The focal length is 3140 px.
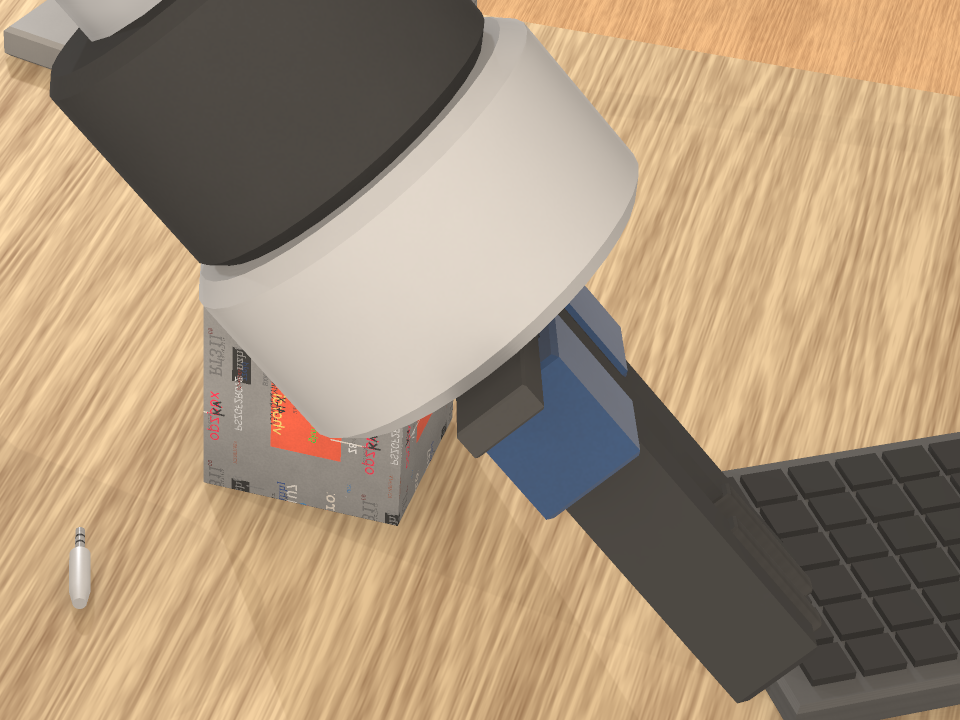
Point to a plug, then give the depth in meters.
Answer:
(79, 571), 1.098 meters

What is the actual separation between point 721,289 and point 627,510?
0.689 meters

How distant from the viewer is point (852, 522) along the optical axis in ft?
3.707

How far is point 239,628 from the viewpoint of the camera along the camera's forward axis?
1.090m

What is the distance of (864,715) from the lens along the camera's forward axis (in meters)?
1.062

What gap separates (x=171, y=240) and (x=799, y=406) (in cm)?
26.8

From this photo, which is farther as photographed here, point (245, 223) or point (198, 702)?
point (198, 702)

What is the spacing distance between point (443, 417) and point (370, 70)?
2.071 feet

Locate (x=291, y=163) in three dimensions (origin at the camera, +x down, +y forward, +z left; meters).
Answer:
(-0.034, 0.551, 0.033)

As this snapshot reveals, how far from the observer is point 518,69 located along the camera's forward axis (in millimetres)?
565

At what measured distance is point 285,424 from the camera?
1.127 meters

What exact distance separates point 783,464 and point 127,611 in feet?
0.816

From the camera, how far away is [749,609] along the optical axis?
1.972 feet

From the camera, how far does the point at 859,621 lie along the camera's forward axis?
3.556 ft

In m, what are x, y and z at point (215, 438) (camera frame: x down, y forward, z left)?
(0.029, 1.140, 0.096)

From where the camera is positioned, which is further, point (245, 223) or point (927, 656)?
point (927, 656)

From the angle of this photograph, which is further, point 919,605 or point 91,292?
point 91,292

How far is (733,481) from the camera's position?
45.06 inches
